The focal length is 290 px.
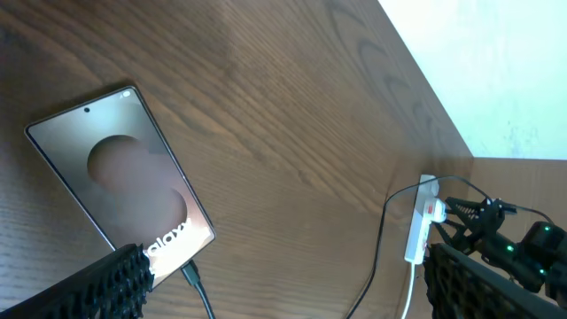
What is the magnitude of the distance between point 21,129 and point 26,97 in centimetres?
2.2

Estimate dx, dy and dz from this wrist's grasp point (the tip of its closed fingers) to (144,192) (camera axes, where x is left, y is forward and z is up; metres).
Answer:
(0.117, 0.145, 0.006)

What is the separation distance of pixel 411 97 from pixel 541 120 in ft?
1.24

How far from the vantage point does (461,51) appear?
563 mm

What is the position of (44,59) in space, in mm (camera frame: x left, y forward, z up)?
(166, 196, 69)

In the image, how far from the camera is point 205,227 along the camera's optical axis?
28.1cm

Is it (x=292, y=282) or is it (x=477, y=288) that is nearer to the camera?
(x=477, y=288)

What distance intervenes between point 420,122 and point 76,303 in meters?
0.71

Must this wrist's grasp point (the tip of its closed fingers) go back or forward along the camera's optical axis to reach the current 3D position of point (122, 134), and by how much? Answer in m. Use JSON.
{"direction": "forward", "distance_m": 0.129}

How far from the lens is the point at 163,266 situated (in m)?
0.26

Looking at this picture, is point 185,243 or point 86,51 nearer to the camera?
point 86,51

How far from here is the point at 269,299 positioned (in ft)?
1.19

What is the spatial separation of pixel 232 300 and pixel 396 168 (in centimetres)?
41.8

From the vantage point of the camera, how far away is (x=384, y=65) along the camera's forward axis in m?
0.53

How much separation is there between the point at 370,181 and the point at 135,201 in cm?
39.7

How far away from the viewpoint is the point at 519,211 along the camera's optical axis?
890mm

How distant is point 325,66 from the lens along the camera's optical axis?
409mm

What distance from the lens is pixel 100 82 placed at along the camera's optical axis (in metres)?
0.22

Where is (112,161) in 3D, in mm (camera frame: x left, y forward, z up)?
(134, 221, -1)

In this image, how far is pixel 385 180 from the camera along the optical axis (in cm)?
56.3

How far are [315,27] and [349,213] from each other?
0.29m

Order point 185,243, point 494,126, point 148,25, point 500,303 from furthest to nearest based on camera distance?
point 494,126
point 185,243
point 148,25
point 500,303

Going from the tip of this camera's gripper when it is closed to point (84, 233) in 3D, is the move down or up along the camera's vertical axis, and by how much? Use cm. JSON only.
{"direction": "down", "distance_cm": 2.3}

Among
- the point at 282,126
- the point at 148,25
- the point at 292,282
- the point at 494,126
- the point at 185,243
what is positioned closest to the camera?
the point at 148,25

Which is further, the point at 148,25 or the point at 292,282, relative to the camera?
the point at 292,282

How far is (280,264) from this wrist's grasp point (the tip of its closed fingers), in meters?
0.29

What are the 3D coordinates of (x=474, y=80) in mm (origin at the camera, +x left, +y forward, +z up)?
(-420, 635, 178)
